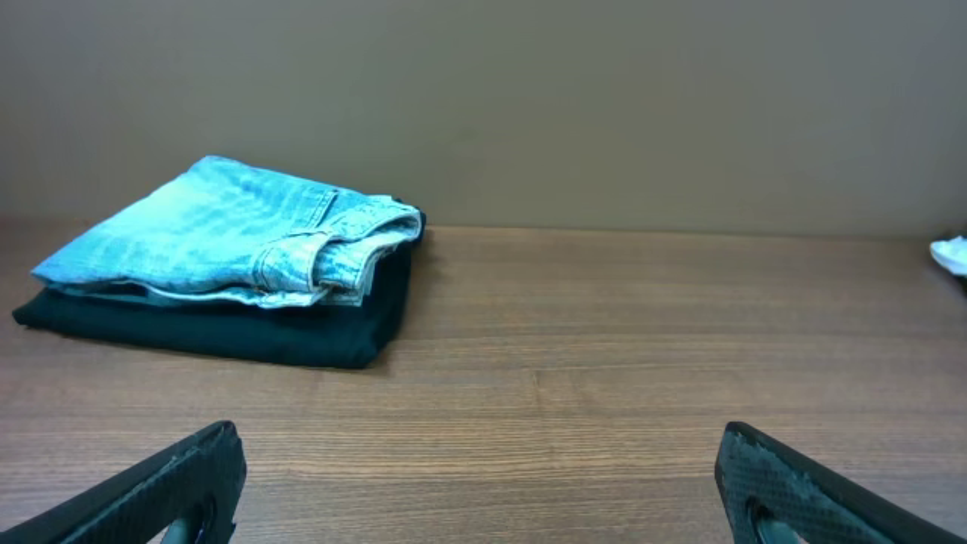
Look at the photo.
How far forward must the end effector still travel before its fingertips draw level with the blue garment at pixel (186, 254)?
10.9 in.
The black garment at pixel (334, 337): how far in front of the fingers, along the direction the hand points?
9.6 in.
Which way is the black garment at pixel (334, 337) from the fingertips, left or right, and how far?
4.5 in left.
